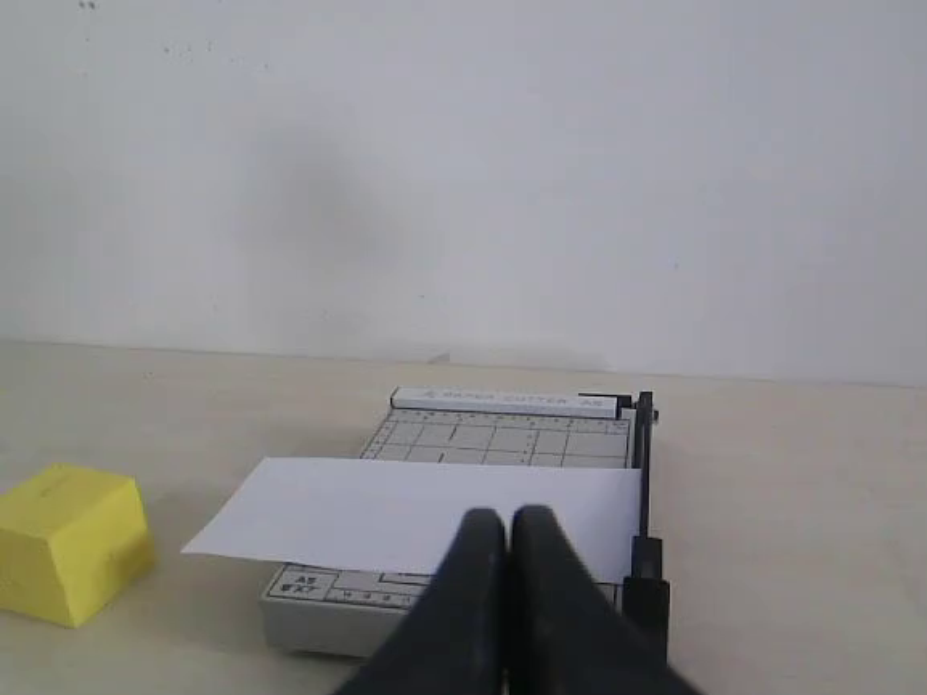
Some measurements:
what's the side-to-side gap from the fingers to the paper at x=323, y=512
In m, please.
Left 0.105m.
Say whether the arm needs to shift left or right to align with the yellow cube at x=76, y=541.
Left.
Compute the depth of the paper at x=323, y=512 in camera coordinates. In m, please.
0.458m.
